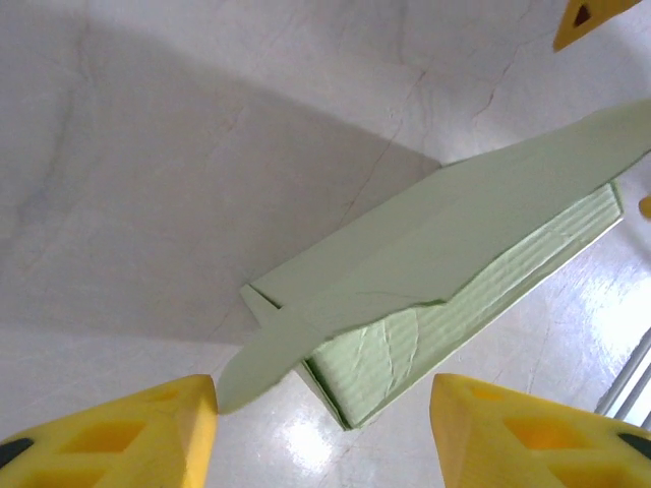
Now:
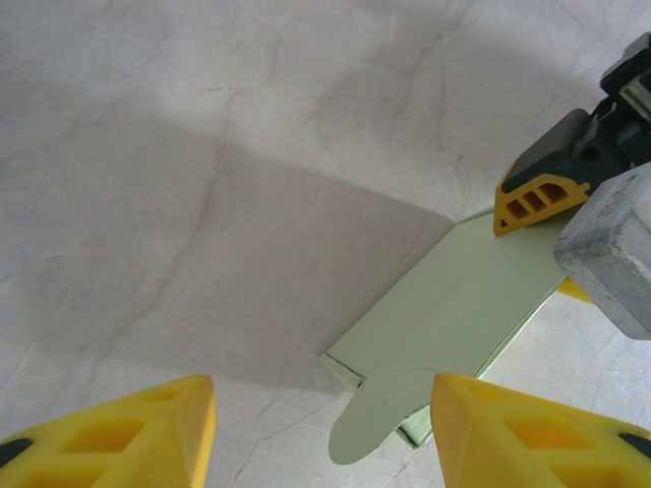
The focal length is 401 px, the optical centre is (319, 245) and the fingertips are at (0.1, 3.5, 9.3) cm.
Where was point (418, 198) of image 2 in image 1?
[371, 125]
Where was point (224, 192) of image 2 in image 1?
[93, 108]
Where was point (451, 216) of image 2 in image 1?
[411, 148]
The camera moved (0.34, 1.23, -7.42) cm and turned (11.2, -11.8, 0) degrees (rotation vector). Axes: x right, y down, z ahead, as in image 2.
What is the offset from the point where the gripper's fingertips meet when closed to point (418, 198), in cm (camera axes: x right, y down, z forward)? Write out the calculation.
Match in image 1: (371, 125)
Lens distortion: small
Corrected for the turn = (371, 125) rotated by (-11.2, 11.8, 0) degrees = (455, 203)
Parallax in x = 455 - 418 = 37 px
Pixels from centre = 455 - 319 = 136 px
Depth = (focal length * move right - pixels from centre * move ahead) / parallax = (401 * 0.34 - 136 * (-7.42)) / 37 = (136.34 - (-1009.12)) / 37 = 1145.46 / 37 = 31.0 cm
Right of the camera = (x - centre x) * depth / focal length = (418 - 319) * 31.0 / 401 = 7.7 cm
Down from the camera = (y - centre y) * depth / focal length = (198 - 245) * 31.0 / 401 = -3.6 cm
Offset = (right, down, depth) - fingertips = (7.7, -3.6, 31.0) - (0.1, 3.5, 9.3) = (7.6, -7.1, 21.7) cm
Between the fingers? no
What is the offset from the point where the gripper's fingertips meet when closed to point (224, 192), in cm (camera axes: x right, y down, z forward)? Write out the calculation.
Match in image 1: (93, 108)
Lens distortion: small
Corrected for the turn = (93, 108) rotated by (-11.2, 11.8, 0) degrees = (199, 199)
Parallax in x = 199 - 224 = -25 px
Pixels from centre = 199 - 319 = -120 px
Depth = (focal length * move right - pixels from centre * move ahead) / parallax = (401 * 0.34 - (-120) * (-7.42)) / (-25) = (136.34 - 890.4) / (-25) = -754.06 / (-25) = 30.2 cm
Right of the camera = (x - centre x) * depth / focal length = (224 - 319) * 30.2 / 401 = -7.2 cm
Down from the camera = (y - centre y) * depth / focal length = (192 - 245) * 30.2 / 401 = -4.0 cm
Offset = (right, down, depth) - fingertips = (-7.2, -4.0, 30.2) - (0.1, 3.5, 9.3) = (-7.3, -7.5, 20.9) cm
Between the fingers? no
